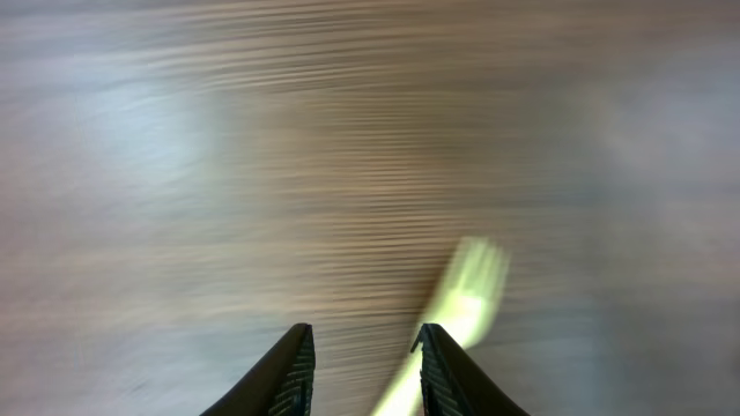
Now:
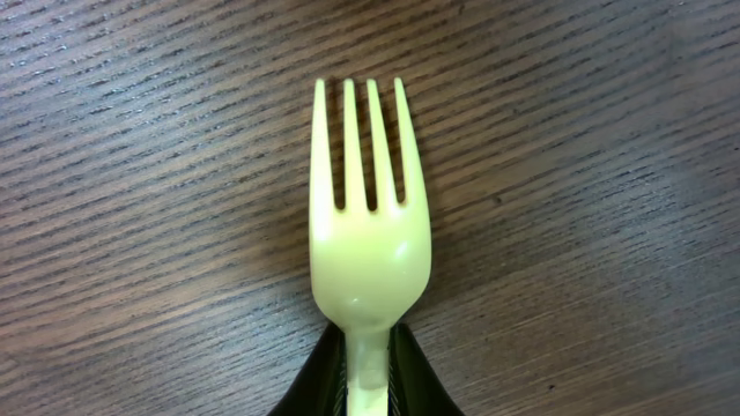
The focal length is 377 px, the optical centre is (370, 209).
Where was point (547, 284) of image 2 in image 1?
[525, 355]
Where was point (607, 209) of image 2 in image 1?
[561, 322]
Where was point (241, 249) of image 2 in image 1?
[390, 290]
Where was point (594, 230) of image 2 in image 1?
[553, 331]
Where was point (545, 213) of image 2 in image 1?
[532, 315]
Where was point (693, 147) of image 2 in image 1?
[603, 303]
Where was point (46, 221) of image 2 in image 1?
[311, 249]
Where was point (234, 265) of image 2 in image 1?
[383, 297]
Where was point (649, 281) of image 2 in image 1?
[575, 369]
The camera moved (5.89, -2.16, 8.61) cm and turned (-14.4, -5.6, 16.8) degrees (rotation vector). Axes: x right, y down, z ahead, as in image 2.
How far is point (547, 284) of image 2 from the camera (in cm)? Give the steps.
Same point in image 1: (525, 355)
Lens distortion: small
Corrected for the turn = (525, 355) rotated by (14.4, 5.6, -16.8) degrees = (583, 204)
Disparity in y = 204 - 284 = -80 px
Pixels from centre = 204 - 209 = -5 px
Depth = (focal length * move down - pixels from centre * move ahead) / disparity = (377 * (-2.16) - (-5) * 8.61) / (-80) = (-814.32 - (-43.05)) / (-80) = -771.27 / (-80) = 9.6 cm
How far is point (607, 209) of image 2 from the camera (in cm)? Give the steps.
Same point in image 1: (561, 322)
Lens distortion: small
Corrected for the turn = (561, 322) rotated by (14.4, 5.6, -16.8) degrees = (616, 162)
Disparity in y = 162 - 209 = -47 px
Pixels from centre = 162 - 209 = -47 px
Depth = (focal length * move down - pixels from centre * move ahead) / disparity = (377 * (-2.16) - (-47) * 8.61) / (-47) = (-814.32 - (-404.67)) / (-47) = -409.65 / (-47) = 8.7 cm
